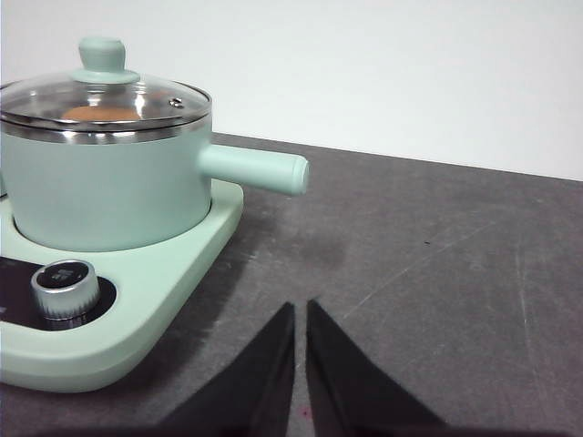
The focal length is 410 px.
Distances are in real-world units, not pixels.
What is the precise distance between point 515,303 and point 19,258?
0.402 m

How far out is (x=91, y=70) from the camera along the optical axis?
301 mm

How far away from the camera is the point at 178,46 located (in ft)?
2.370

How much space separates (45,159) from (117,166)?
4.3 cm

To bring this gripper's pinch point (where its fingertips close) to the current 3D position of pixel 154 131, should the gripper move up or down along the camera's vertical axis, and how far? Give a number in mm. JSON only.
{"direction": "up", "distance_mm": 87}

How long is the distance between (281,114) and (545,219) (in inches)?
17.71

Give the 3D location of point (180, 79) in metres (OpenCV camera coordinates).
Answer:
(-0.213, -0.249, 0.746)

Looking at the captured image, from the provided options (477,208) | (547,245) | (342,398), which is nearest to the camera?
(342,398)

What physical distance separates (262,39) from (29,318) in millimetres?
593

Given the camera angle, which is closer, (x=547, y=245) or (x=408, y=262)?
(x=408, y=262)

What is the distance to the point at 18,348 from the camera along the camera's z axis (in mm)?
213

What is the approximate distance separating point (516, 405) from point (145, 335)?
9.66 inches

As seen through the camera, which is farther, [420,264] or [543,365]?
[420,264]

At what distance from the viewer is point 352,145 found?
0.746 m

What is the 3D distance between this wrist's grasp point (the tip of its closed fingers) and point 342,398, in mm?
51

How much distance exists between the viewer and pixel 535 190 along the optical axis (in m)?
0.637

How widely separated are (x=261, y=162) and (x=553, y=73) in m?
0.569

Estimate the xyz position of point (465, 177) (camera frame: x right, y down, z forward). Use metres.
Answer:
(0.267, -0.063, 0.662)

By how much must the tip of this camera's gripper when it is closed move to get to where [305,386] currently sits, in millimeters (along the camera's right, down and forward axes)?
(4, 85, 154)

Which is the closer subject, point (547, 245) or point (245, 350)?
point (245, 350)

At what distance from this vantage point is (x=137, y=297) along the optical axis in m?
0.256

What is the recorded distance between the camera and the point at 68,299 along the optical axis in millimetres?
229

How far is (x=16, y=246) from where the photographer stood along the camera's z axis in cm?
29.2

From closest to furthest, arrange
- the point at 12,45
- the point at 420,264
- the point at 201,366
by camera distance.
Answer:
the point at 201,366 → the point at 420,264 → the point at 12,45

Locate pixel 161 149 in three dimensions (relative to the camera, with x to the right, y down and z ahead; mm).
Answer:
(-94, -46, 283)

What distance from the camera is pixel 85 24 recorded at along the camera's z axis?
28.70 inches

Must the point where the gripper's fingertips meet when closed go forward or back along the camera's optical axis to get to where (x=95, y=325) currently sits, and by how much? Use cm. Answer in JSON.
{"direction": "forward", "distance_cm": 10.8}
